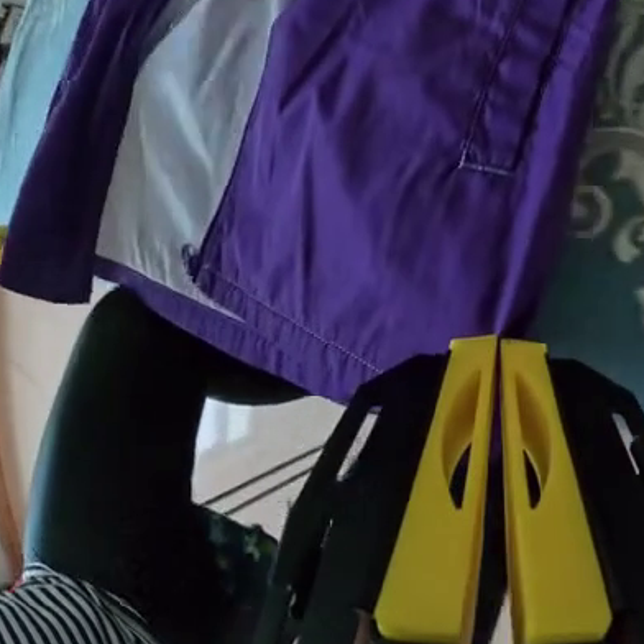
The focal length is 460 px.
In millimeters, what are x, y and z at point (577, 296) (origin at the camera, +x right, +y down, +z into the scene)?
(141, -16, 230)

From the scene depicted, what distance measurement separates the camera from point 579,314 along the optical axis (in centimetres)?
22.9

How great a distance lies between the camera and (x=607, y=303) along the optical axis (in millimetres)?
219

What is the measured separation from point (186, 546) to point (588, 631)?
461 millimetres

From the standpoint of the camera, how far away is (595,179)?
22.3 cm

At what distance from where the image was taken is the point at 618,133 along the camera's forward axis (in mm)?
214

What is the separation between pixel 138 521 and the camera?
413 mm

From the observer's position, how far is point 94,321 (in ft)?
1.578

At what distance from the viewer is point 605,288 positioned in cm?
21.9

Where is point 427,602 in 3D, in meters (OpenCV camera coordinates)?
(0.013, 0.041, 0.058)

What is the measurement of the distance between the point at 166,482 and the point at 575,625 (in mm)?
460

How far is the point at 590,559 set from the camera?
2.19 inches

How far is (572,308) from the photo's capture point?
0.232 metres

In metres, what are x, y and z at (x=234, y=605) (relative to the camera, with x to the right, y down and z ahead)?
(-0.106, 0.270, 0.416)
